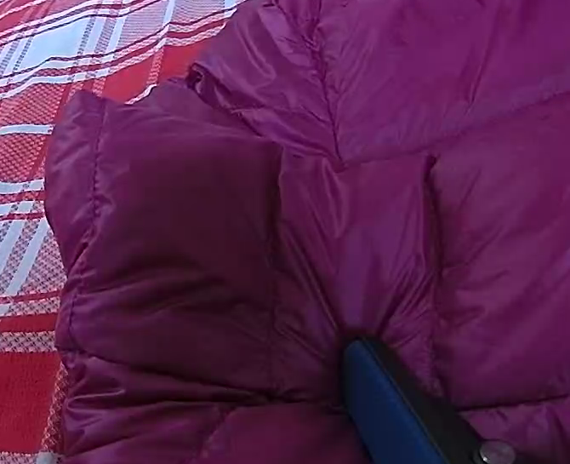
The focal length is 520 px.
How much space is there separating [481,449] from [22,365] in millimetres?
133

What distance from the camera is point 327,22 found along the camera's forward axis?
17.1 centimetres

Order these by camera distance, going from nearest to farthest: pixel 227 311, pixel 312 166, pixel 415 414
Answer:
1. pixel 415 414
2. pixel 227 311
3. pixel 312 166

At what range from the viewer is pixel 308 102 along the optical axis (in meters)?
0.158

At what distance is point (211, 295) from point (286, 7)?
118 millimetres

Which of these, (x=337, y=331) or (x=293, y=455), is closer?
(x=293, y=455)

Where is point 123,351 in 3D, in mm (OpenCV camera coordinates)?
(-33, 25, 104)

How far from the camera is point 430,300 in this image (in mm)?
115

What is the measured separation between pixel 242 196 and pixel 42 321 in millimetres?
84

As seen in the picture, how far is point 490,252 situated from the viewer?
112 mm

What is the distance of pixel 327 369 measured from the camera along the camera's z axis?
0.114 metres

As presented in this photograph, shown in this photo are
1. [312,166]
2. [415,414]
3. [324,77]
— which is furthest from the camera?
[324,77]

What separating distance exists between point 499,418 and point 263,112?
0.111m

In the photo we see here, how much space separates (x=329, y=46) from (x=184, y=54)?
100 millimetres

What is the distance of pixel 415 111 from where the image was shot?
0.459ft

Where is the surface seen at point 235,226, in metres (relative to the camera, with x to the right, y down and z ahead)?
(-0.011, -0.001, 0.120)

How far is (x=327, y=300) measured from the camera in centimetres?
11.9

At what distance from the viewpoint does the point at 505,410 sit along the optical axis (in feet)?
0.325

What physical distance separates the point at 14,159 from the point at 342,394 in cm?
19.2

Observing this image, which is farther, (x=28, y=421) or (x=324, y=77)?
(x=324, y=77)

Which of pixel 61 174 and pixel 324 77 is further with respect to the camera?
pixel 324 77

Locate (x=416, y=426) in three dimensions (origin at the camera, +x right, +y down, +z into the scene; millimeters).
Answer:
(24, 33, 85)

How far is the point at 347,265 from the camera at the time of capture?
122 mm
